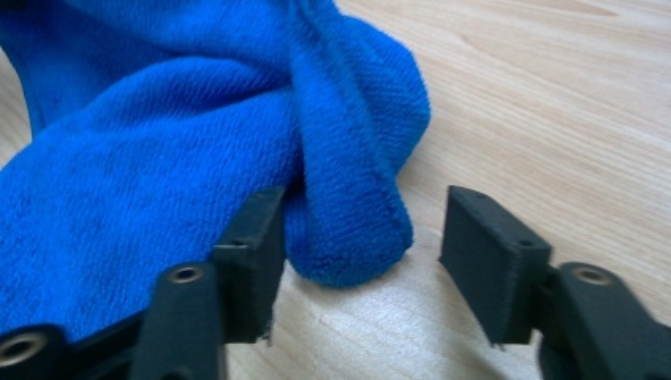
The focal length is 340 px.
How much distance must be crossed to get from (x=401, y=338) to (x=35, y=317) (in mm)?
100

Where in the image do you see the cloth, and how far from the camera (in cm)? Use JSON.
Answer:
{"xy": [159, 159], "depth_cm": 10.2}

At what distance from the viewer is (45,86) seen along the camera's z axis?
16.7cm

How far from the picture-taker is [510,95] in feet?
0.49

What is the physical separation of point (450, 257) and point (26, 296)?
11.5 centimetres

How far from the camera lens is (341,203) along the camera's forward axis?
0.09 metres

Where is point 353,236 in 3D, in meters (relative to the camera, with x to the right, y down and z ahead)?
(0.005, 0.012, 0.088)

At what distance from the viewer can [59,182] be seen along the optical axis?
101 mm

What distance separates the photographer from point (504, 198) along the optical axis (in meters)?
0.12

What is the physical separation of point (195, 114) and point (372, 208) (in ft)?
0.23

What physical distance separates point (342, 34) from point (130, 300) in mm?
90

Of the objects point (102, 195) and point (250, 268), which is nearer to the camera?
point (250, 268)

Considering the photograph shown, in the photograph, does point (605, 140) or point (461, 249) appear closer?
point (461, 249)

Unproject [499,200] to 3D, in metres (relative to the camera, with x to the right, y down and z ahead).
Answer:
(0.060, 0.003, 0.124)

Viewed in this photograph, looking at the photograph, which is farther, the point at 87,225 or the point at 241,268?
the point at 87,225

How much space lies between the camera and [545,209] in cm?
12.0

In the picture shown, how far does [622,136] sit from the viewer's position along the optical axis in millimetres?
132

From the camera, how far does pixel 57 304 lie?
0.291 feet
